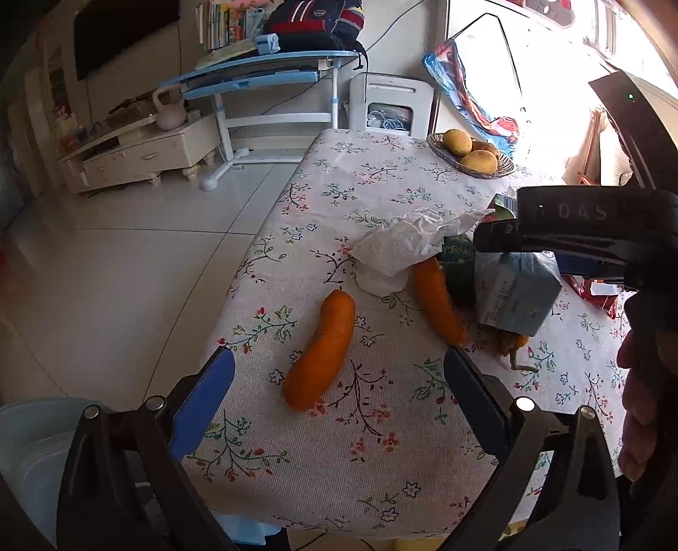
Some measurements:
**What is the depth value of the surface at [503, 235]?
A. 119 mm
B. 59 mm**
A. 119 mm

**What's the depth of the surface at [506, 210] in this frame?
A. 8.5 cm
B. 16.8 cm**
B. 16.8 cm

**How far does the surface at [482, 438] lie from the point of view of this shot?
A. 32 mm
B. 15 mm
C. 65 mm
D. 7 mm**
C. 65 mm

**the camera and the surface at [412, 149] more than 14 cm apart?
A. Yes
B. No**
A. Yes

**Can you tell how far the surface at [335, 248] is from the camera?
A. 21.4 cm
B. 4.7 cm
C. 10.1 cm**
A. 21.4 cm

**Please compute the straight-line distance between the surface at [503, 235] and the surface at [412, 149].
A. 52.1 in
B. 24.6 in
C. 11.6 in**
C. 11.6 in

